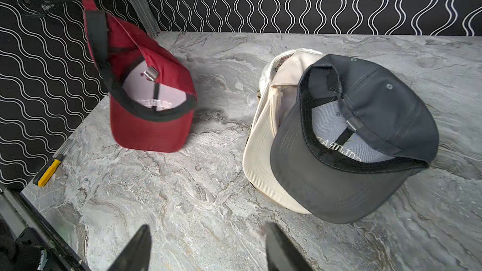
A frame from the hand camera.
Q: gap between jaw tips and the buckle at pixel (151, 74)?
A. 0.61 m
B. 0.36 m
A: B
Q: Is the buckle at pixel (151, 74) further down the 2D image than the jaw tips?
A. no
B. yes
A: A
